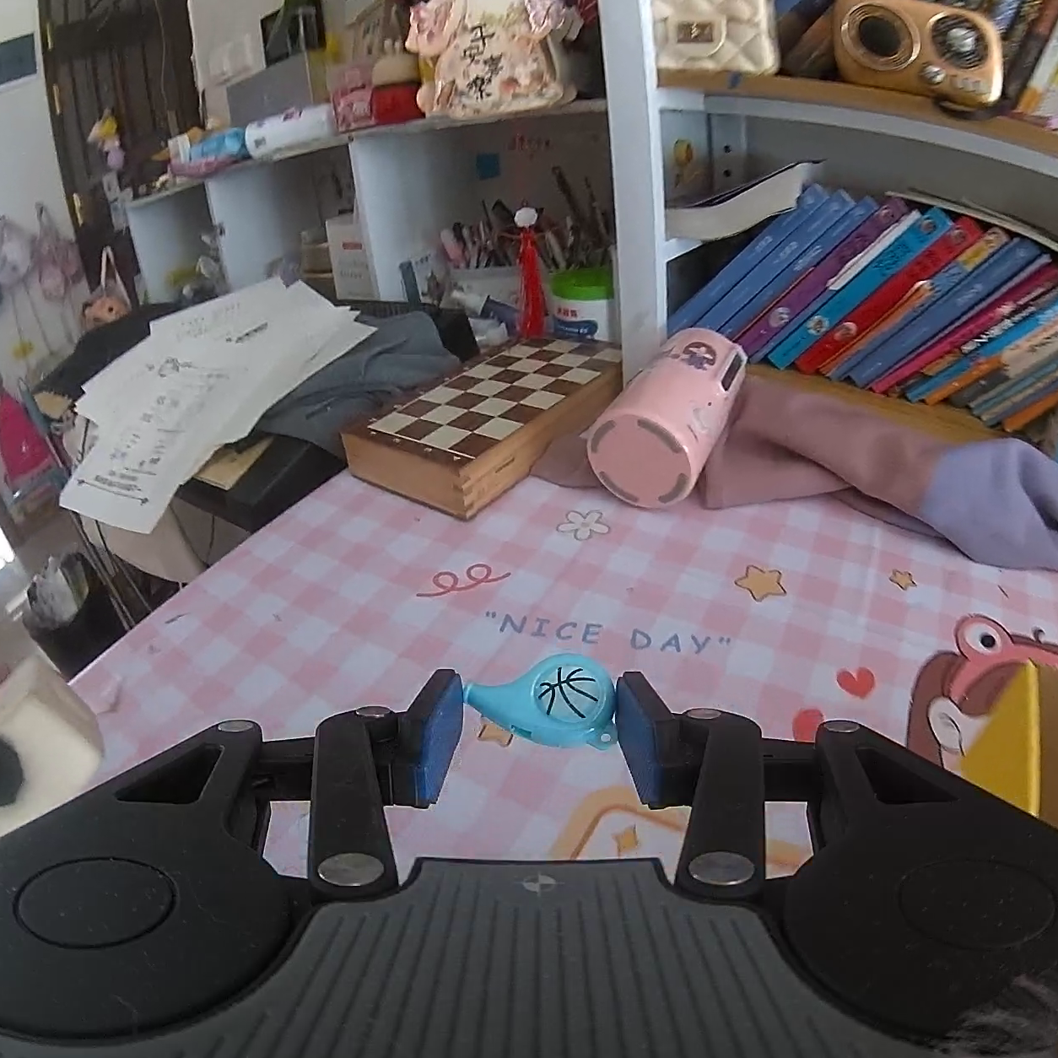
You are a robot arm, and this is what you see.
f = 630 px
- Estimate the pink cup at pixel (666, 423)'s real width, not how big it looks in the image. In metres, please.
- 0.081m.
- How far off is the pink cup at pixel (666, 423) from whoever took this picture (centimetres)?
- 42.6cm.
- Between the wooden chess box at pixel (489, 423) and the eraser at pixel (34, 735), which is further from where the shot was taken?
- The wooden chess box.
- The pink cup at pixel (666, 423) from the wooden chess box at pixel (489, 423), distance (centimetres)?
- 15.9cm.
